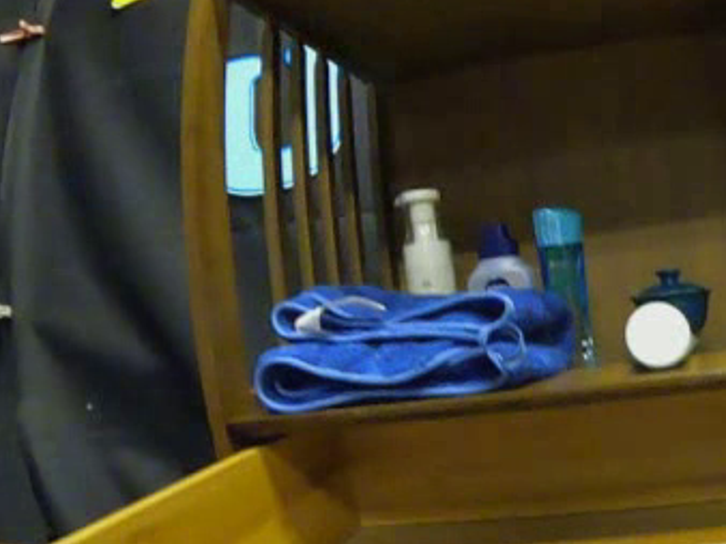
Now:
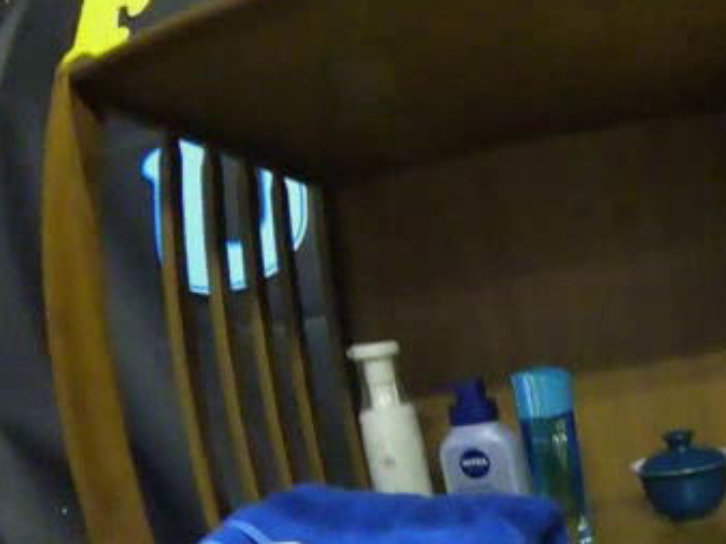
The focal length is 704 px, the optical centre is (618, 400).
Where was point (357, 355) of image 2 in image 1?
[403, 201]
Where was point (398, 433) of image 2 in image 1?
[435, 261]
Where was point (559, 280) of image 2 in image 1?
[573, 161]
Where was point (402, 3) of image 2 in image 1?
out of view
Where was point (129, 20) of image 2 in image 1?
out of view
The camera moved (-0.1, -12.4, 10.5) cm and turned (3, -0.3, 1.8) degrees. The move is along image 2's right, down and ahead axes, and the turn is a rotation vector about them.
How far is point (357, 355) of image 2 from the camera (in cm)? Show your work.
Match in image 1: (403, 201)
Lens distortion: too large to triangulate
Estimated depth: about 47.0 cm
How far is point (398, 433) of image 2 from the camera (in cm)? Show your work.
Match in image 1: (435, 261)
Lens distortion: too large to triangulate
Estimated depth: about 48.4 cm
